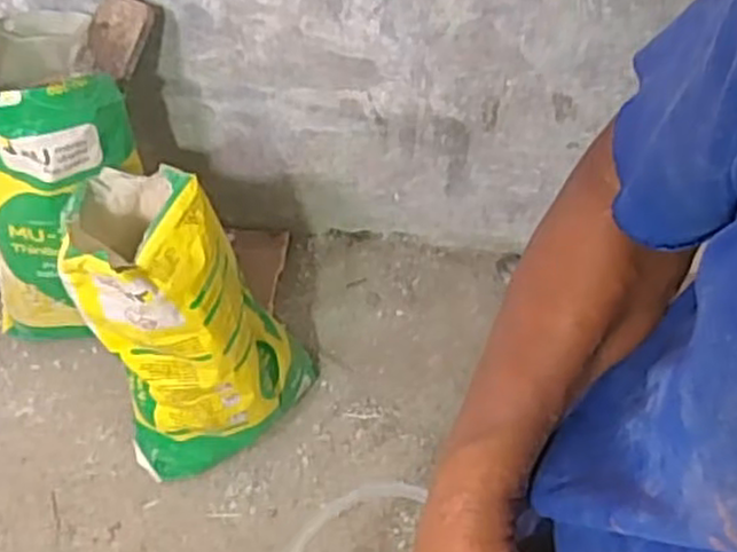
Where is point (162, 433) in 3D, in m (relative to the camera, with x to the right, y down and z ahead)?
(-0.353, 0.270, 1.421)

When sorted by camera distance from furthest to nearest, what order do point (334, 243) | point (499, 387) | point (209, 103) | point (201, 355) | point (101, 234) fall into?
point (334, 243) → point (209, 103) → point (101, 234) → point (201, 355) → point (499, 387)

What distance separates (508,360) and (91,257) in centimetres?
85.6

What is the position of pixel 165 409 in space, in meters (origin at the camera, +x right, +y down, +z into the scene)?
(-0.332, 0.219, 1.358)

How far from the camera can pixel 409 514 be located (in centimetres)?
141.4

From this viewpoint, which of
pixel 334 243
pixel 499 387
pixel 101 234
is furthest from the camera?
pixel 334 243

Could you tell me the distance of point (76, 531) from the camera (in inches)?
54.88

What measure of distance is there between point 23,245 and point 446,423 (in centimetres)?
81.1

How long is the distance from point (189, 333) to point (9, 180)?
1.436 feet

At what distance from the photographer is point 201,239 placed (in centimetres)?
120.4

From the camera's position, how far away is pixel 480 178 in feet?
5.39

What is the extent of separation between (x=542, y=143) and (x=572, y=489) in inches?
48.32

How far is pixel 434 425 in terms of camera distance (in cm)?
152.1

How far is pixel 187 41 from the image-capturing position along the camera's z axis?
151.1 cm

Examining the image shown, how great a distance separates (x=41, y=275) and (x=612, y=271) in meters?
1.27

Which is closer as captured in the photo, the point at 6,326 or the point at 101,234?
the point at 101,234

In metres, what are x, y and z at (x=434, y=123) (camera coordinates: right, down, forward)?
(0.127, -0.292, 1.556)

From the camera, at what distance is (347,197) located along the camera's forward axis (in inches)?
68.89

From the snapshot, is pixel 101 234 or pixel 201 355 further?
pixel 101 234

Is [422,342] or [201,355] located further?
[422,342]

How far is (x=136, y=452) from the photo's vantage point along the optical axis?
147.3 cm

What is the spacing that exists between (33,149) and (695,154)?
118.0 cm

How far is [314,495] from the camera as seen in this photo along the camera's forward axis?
4.717 feet
